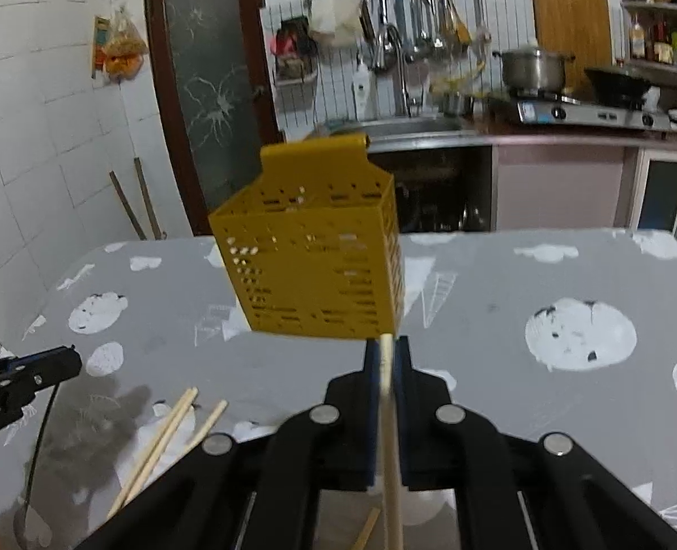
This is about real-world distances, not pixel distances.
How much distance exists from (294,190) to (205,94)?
150.1 centimetres

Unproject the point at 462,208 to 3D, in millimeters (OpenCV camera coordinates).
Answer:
(488, -264, 1302)

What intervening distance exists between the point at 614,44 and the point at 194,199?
233.8 cm

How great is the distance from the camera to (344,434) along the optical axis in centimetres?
7.7

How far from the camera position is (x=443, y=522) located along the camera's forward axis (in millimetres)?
165

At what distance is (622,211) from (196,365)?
4.608 feet

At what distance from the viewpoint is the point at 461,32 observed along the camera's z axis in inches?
43.53

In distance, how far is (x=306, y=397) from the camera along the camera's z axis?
27.0 centimetres

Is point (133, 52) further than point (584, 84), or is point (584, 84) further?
point (133, 52)

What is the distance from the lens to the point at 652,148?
31.06 inches

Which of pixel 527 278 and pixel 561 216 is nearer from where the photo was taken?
pixel 527 278

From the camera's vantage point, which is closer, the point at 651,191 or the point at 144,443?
the point at 144,443

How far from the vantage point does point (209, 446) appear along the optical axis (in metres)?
0.069

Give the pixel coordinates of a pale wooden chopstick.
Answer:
[392, 479]

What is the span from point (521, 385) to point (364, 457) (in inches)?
8.54

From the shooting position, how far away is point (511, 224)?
108.1 cm

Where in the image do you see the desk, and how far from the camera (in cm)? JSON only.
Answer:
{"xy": [497, 281], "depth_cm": 34.0}

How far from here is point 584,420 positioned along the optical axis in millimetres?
189

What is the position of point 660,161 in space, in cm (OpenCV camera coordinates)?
(114.9, -40.2, 80.6)
